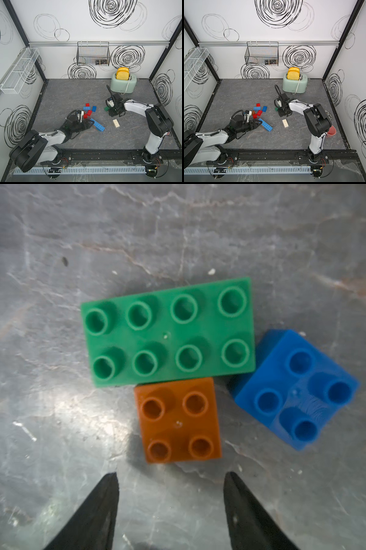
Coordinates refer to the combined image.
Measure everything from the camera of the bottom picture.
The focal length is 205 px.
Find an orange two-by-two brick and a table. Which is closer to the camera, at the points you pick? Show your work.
Orange two-by-two brick: pixel (179, 419), depth ≈ 8.0 cm
Table: pixel (10, 405), depth ≈ 11.1 cm
Depths: 8.0 < 11.1
Closer to the camera: orange two-by-two brick
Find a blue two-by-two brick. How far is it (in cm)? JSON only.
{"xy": [298, 389], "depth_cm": 7.4}
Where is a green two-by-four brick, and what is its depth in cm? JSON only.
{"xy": [170, 333], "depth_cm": 7.5}
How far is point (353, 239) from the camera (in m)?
0.082
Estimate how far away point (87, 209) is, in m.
0.091
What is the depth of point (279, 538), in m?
0.060
